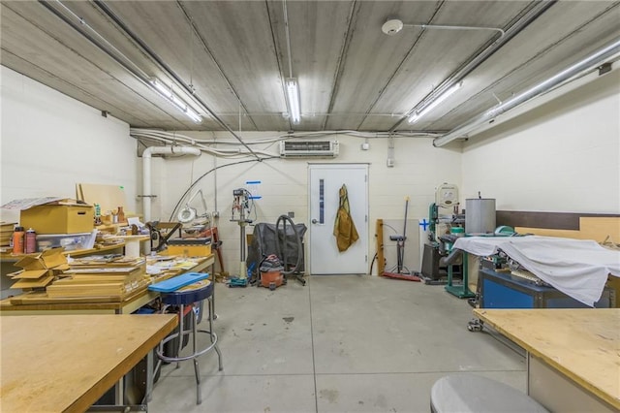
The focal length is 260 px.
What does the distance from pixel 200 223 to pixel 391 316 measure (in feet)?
11.4

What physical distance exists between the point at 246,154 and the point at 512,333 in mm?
4856

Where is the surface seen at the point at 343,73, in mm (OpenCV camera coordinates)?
(386, -1538, 2967)

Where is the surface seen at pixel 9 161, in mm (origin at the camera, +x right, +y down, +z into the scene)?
(-3256, -488, 2781)

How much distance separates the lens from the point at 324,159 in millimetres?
5191

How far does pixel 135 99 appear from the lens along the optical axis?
361 centimetres

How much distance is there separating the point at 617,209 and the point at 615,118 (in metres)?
0.94

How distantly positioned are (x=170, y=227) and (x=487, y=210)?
4856 mm

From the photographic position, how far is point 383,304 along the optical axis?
361 centimetres

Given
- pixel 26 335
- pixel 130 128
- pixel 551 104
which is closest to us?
pixel 26 335

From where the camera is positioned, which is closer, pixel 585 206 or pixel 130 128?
pixel 585 206

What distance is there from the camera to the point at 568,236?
3.06m

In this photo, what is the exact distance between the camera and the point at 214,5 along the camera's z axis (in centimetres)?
196

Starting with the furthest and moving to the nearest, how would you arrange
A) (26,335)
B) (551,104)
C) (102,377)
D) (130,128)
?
(130,128), (551,104), (26,335), (102,377)

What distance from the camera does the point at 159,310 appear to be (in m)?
2.08

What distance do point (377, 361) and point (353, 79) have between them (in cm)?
304

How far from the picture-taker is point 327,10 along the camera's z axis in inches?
78.9

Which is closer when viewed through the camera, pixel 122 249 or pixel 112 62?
pixel 112 62

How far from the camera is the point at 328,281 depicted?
477 centimetres

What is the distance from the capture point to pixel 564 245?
2441mm

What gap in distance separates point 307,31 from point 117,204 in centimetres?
393

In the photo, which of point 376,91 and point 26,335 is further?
point 376,91

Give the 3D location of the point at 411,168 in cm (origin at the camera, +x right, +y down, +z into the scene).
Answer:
(207, -78, 526)
